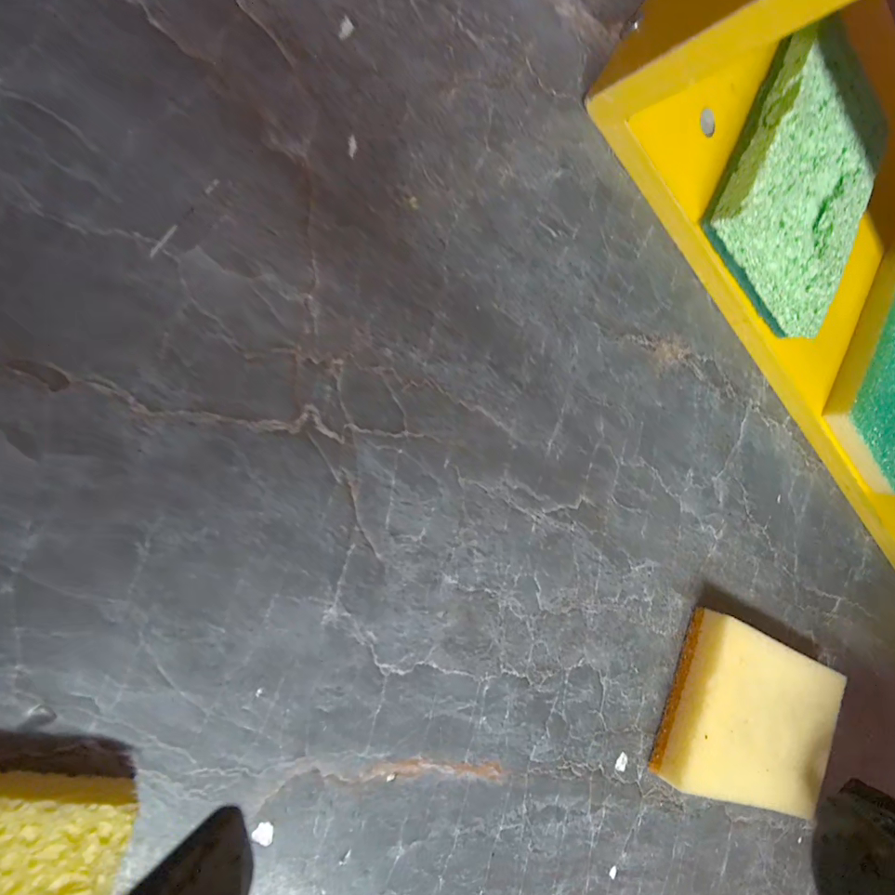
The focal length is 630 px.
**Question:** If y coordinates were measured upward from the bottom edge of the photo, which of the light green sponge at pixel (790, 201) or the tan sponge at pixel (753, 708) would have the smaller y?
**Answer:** the tan sponge

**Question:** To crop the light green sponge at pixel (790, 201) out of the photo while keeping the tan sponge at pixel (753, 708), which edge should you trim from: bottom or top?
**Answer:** top

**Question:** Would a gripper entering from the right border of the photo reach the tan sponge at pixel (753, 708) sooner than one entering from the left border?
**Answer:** yes

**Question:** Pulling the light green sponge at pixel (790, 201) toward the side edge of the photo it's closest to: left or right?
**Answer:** right

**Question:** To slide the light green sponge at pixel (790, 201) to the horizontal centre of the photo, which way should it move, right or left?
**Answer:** left

